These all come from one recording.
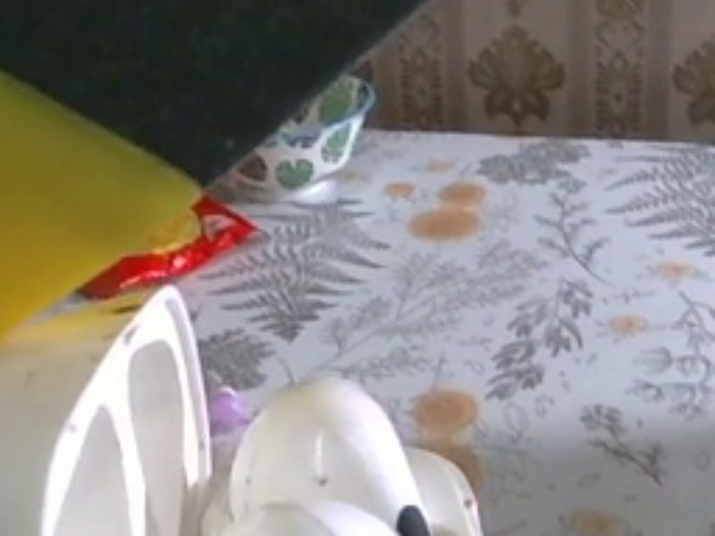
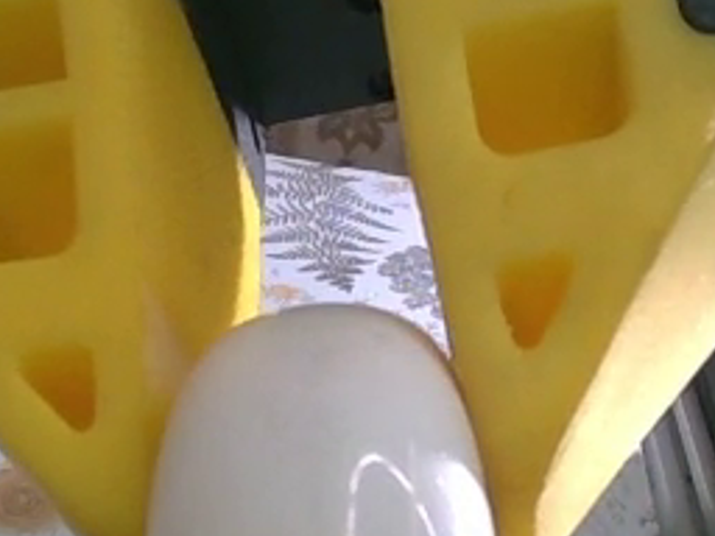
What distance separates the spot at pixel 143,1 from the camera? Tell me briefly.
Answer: Estimated at 3.6 in.
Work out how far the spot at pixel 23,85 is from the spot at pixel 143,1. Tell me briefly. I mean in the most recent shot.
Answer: Close to 0.5 in.
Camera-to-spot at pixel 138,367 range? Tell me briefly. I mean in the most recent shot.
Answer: Approximately 2.8 in.
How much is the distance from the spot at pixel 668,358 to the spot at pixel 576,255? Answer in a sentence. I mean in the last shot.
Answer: I get 0.4 in.
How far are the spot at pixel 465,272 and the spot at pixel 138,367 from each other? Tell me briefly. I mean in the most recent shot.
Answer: About 0.9 in, straight-line.
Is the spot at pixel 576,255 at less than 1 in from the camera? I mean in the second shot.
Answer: Nope
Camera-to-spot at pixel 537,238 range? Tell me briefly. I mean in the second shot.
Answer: Estimated at 2.8 in.
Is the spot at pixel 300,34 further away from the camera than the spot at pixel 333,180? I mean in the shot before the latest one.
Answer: Nope
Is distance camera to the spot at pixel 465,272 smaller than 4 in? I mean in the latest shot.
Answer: Yep
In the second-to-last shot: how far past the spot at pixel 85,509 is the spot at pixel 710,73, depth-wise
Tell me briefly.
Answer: 26.0 in, approximately.
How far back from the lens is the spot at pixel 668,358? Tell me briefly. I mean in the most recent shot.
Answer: About 2.9 in.
